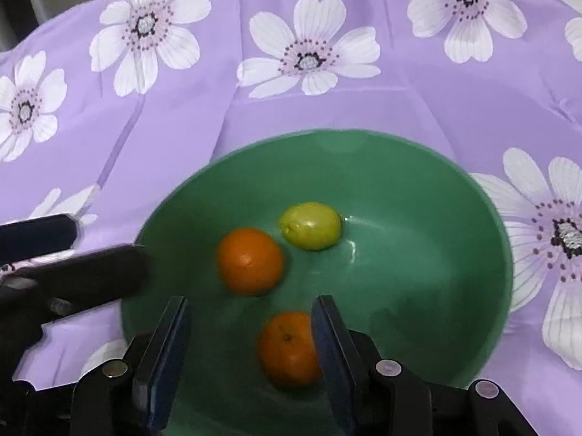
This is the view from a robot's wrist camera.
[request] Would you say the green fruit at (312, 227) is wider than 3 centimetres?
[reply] Yep.
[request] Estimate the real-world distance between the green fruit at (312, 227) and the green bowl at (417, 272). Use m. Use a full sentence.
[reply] The straight-line distance between the green fruit at (312, 227) and the green bowl at (417, 272) is 0.08 metres.
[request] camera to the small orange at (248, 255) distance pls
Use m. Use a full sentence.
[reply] Along the camera's viewing axis, the small orange at (248, 255) is 0.22 metres out.
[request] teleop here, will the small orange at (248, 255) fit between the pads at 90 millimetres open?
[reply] Yep.
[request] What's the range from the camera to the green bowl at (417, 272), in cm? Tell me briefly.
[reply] The depth of the green bowl at (417, 272) is 20 centimetres.
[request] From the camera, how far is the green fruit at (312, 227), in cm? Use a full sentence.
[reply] The green fruit at (312, 227) lies at roughly 23 centimetres from the camera.
